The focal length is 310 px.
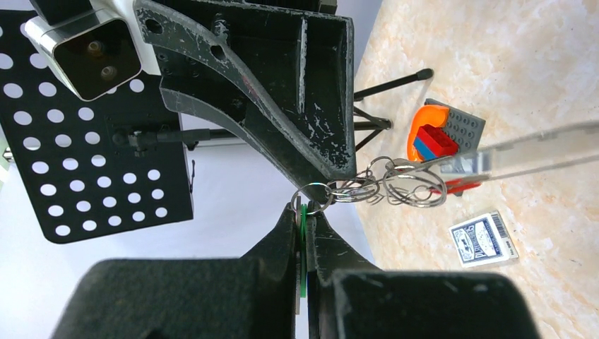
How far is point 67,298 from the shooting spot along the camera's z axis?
679mm

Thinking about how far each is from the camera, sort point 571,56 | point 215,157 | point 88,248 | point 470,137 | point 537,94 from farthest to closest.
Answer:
point 215,157
point 88,248
point 470,137
point 537,94
point 571,56

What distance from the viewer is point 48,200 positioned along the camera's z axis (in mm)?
544

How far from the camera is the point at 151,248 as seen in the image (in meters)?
0.774

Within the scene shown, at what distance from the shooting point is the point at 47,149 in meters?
0.516

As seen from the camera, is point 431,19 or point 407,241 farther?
point 407,241

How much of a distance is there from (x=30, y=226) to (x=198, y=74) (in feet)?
2.881

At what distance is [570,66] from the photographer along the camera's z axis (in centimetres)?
32.6

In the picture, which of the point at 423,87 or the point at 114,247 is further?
the point at 114,247

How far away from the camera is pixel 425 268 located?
0.601m

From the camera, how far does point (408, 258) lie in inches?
25.68

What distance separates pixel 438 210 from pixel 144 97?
0.565m

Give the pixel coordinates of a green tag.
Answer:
(302,241)

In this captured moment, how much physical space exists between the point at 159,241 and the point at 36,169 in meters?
0.338

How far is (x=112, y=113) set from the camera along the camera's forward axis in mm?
531

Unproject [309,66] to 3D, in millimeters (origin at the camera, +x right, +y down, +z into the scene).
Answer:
(2, -52, 154)

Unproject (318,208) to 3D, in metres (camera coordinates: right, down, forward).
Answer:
(0.007, 0.018, 0.141)

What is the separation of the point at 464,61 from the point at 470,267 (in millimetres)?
319
